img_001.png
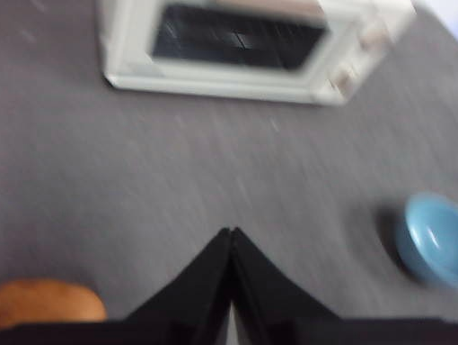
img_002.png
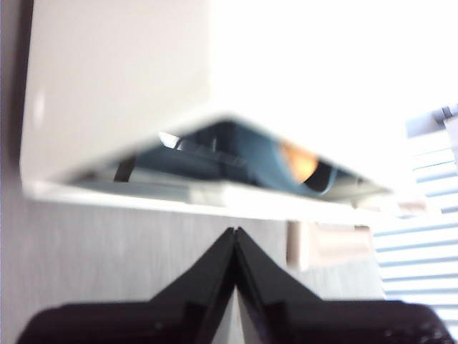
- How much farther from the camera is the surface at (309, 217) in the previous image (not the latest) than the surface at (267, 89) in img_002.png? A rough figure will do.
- 15 in
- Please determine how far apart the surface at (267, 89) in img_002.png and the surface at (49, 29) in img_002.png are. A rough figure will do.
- about 7 in
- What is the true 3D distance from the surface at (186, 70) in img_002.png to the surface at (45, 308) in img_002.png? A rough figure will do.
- about 8 in
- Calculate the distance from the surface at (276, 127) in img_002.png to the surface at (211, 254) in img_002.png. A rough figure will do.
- about 3 in
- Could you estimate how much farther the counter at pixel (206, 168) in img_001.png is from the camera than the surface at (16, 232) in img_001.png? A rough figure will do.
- about 5 in
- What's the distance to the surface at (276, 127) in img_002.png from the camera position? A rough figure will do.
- about 6 in
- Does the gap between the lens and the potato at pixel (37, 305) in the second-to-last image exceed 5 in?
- yes
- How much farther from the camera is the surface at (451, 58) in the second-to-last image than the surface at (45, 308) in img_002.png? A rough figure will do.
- 27 in
